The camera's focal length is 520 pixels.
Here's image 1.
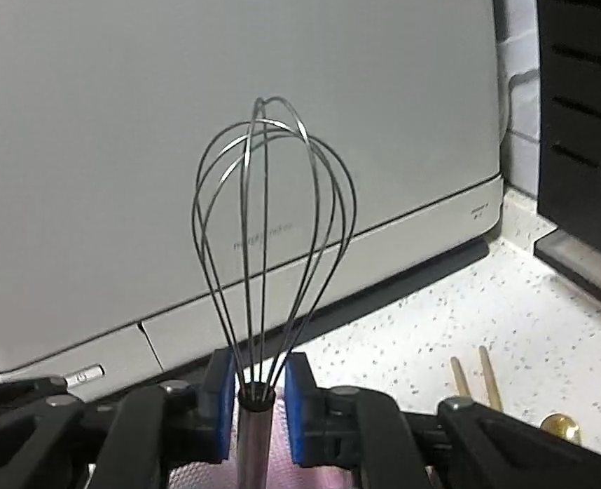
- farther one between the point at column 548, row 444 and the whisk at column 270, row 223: The whisk at column 270, row 223
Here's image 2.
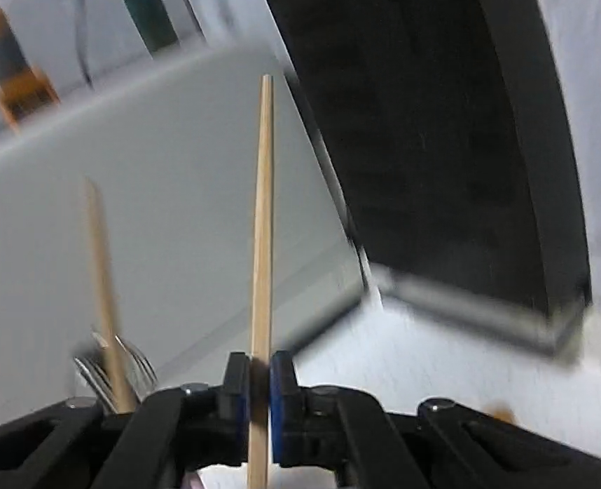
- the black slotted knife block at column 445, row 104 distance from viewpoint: 268 mm
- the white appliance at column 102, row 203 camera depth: 359 mm
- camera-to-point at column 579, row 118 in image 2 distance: 262 mm
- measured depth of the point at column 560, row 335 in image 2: 302 mm
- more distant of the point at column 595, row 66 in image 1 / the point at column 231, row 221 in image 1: The point at column 231, row 221 in image 1
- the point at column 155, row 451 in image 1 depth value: 70 mm
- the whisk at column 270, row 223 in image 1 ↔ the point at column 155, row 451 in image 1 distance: 250 mm
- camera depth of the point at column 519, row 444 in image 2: 78 mm
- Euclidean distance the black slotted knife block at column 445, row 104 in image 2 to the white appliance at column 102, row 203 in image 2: 243 mm
